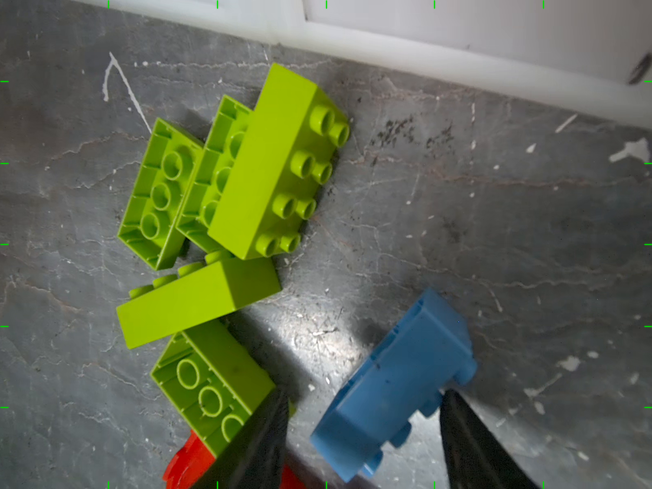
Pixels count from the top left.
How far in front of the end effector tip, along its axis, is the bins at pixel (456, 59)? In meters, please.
0.028
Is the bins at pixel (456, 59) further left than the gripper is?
No.
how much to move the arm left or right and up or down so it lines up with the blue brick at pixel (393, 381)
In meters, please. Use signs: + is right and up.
+0.010, +0.011
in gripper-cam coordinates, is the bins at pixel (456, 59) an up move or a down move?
up
